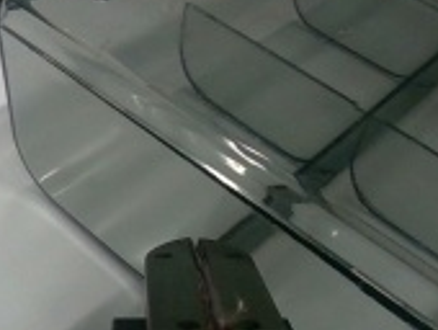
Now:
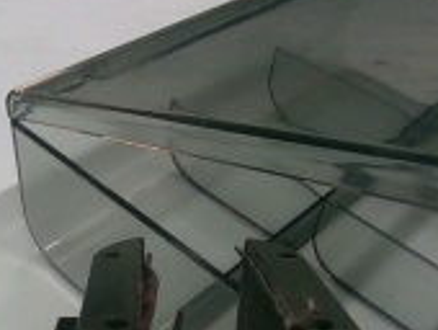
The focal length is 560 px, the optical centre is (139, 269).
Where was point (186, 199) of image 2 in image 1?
[202, 120]
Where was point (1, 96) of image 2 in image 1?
out of view
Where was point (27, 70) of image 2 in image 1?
out of view
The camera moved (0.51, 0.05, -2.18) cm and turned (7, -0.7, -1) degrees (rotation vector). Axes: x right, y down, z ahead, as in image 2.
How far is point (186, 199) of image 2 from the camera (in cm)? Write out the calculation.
In image 1: (202, 120)
Lens distortion: small
Without the rotation = (202, 120) rotated by (-7, 0.7, 1) degrees = (209, 192)
Shift in x = 209 − 186 = 23 px
Pixels from centre = 209 − 139 = 70 px
Depth = (focal length × move right − pixels from centre × move ahead) ÷ shift = (560 × 0.51 − 70 × (-2.18)) ÷ 23 = (285.6 − (-152.6)) ÷ 23 = 438.2 ÷ 23 = 19.1 cm
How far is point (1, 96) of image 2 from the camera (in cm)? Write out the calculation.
In image 1: out of view, so can't triangulate
Depth by eye ≈ 22.3 cm
